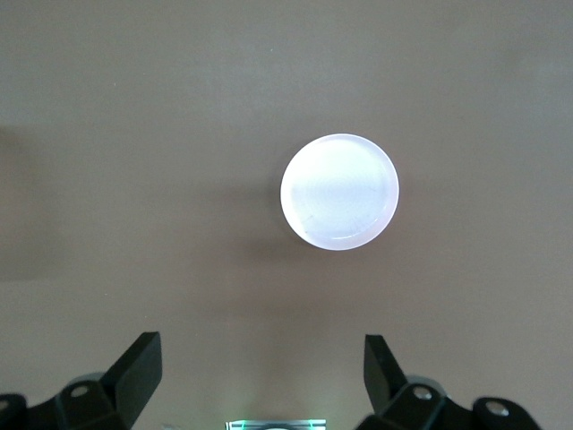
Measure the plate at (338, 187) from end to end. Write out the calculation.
Actual size: about 18.6 cm
Edges: (287, 218), (393, 165)
Size in pixels = sqrt((393 - 287)^2 + (218 - 165)^2) = 119 px
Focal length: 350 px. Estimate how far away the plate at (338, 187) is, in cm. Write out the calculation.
Distance from the camera = focal length * actual size / size in pixels = 350 * 18.6 / 119 = 54.7 cm
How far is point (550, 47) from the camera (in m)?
0.506
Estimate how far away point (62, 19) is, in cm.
49.7
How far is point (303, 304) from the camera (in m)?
0.610
